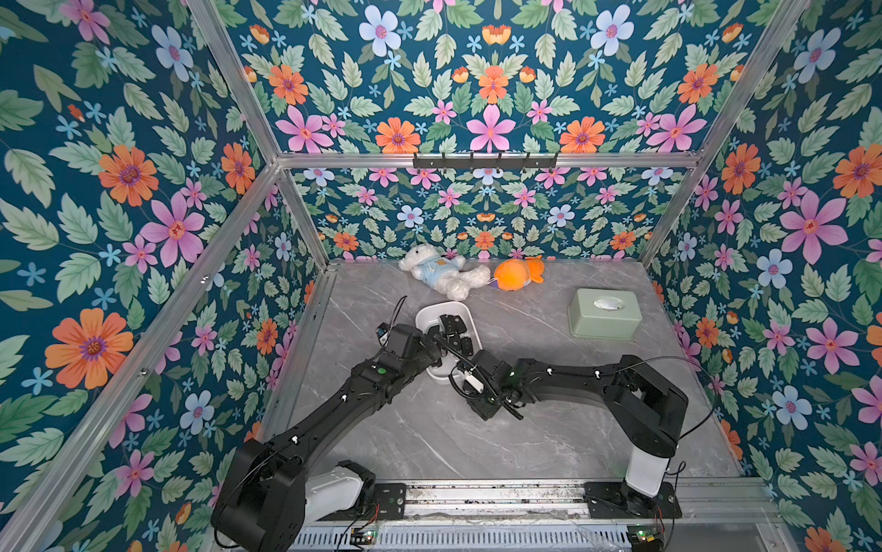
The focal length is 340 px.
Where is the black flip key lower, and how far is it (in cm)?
(452, 325), 101.4 cm
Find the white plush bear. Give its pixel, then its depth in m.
(448, 277), 1.053 m
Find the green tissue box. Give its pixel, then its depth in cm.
(614, 314), 97.1 cm
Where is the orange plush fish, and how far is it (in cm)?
(511, 274), 109.1 cm
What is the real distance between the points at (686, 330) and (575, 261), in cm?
42.3
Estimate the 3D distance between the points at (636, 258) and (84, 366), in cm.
144.3
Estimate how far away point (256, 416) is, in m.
0.90
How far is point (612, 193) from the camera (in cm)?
105.6
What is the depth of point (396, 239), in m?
1.19
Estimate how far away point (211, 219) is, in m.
0.74
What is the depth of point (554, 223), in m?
1.15
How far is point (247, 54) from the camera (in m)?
0.76
